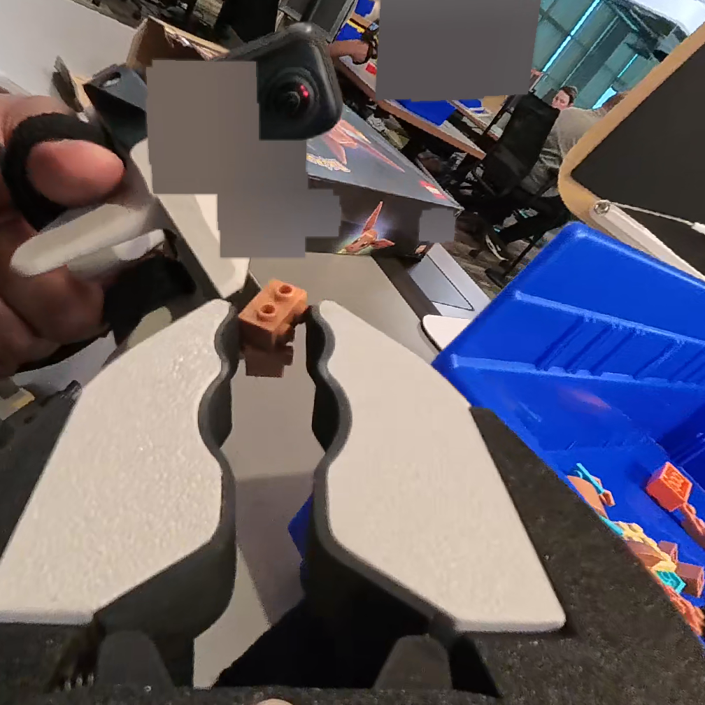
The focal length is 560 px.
So how far away from us is the spot at (80, 578) in this picture?
=> 63 mm
How much distance separates the camera from the spot at (305, 462)?
=> 307 mm
Roughly how far is the spot at (80, 578) from the spot at (305, 462) in the actual scene?
=> 247 mm
